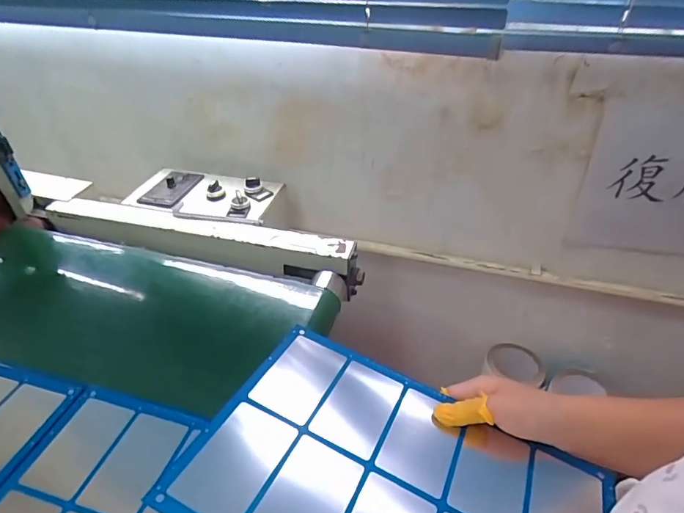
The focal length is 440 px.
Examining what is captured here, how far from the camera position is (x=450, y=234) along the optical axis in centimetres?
69.9

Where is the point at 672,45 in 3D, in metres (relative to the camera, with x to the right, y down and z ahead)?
(0.341, -0.217, 0.457)

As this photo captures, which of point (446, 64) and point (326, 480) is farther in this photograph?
point (326, 480)

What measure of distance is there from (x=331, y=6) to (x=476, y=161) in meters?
0.276

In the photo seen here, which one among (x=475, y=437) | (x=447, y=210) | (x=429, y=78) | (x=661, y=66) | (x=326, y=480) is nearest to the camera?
(x=475, y=437)

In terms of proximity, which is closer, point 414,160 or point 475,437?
point 475,437

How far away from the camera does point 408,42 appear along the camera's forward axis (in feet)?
1.623

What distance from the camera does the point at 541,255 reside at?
0.663 m

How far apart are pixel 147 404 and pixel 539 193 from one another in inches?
21.76

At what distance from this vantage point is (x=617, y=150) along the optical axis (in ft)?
1.800

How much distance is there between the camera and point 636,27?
1.487ft

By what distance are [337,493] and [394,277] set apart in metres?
0.387

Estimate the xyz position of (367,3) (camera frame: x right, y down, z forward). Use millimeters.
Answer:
(28, -273, 484)

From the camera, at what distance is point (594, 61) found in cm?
48.8

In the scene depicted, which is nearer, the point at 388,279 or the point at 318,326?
the point at 318,326

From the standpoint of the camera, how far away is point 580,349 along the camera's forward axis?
75.3cm

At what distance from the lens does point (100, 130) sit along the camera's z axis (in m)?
0.764

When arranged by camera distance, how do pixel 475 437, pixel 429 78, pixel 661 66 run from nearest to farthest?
pixel 475 437, pixel 661 66, pixel 429 78

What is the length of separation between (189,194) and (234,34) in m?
0.240

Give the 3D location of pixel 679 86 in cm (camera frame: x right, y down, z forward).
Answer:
(36.9, -18.4, 48.4)

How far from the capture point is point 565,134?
0.559m

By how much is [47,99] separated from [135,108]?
144 millimetres

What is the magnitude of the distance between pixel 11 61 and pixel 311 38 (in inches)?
19.10
